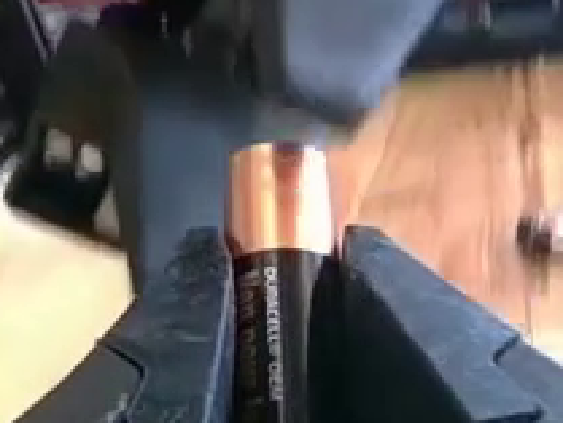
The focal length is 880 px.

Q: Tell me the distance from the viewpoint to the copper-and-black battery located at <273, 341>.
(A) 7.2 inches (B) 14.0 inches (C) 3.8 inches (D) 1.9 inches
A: C
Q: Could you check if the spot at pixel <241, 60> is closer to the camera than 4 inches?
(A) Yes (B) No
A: B
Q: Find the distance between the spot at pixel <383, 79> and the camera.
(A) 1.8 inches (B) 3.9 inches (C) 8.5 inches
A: B
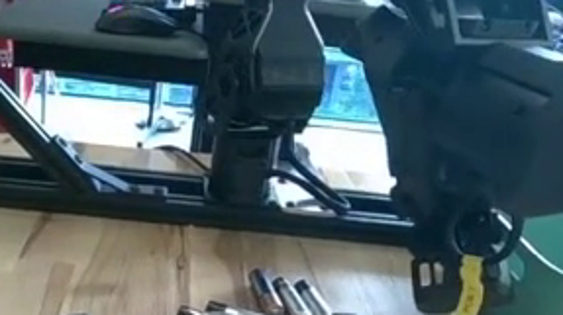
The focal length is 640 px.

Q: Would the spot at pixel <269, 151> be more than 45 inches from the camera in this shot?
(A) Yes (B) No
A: B
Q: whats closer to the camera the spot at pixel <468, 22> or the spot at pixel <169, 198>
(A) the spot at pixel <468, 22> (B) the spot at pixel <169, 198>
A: A
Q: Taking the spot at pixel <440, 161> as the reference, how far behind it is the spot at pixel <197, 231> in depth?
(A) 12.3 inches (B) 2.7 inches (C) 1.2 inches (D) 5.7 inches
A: D
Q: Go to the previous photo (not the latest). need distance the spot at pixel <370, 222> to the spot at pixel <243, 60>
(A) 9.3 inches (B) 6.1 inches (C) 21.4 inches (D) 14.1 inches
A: A
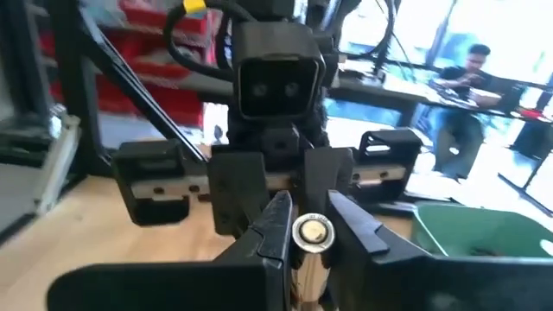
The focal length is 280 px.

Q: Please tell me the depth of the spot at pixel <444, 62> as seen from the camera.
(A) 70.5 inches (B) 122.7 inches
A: B
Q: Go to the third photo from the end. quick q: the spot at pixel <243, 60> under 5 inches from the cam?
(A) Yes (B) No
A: B
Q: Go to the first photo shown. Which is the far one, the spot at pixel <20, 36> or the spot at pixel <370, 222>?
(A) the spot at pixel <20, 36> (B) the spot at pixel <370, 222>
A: A
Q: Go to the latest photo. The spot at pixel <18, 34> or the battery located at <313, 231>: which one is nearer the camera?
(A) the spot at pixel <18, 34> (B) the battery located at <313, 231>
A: B
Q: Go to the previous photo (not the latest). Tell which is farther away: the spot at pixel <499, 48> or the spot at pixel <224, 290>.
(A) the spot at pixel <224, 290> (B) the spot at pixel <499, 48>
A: A
